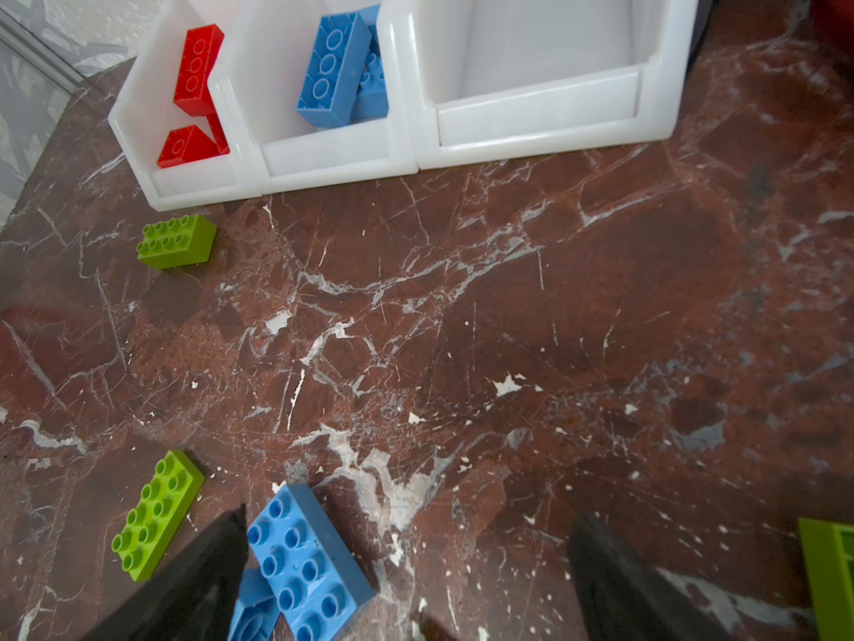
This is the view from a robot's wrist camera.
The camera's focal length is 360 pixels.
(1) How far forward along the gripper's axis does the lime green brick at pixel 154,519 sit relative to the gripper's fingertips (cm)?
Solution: The forward offset of the lime green brick at pixel 154,519 from the gripper's fingertips along the gripper's axis is 8.9 centimetres.
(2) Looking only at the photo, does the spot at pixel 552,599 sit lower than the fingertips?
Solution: Yes.
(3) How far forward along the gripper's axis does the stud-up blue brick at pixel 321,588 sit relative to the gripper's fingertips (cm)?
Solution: The forward offset of the stud-up blue brick at pixel 321,588 from the gripper's fingertips along the gripper's axis is 3.4 centimetres.
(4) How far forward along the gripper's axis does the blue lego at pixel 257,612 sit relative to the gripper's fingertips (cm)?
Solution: The forward offset of the blue lego at pixel 257,612 from the gripper's fingertips along the gripper's axis is 3.6 centimetres.
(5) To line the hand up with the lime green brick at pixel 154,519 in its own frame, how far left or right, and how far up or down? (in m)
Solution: To line the gripper up with the lime green brick at pixel 154,519 in its own frame, it should move 0.151 metres left and 0.115 metres down.
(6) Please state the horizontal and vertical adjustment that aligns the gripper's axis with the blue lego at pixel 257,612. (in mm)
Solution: To center the blue lego at pixel 257,612 on the tool axis, the gripper moves 68 millimetres left and 109 millimetres down.
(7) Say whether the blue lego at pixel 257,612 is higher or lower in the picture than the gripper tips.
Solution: The blue lego at pixel 257,612 is lower in the picture.
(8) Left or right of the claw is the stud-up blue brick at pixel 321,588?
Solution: Relative to the gripper, the stud-up blue brick at pixel 321,588 is on the left.
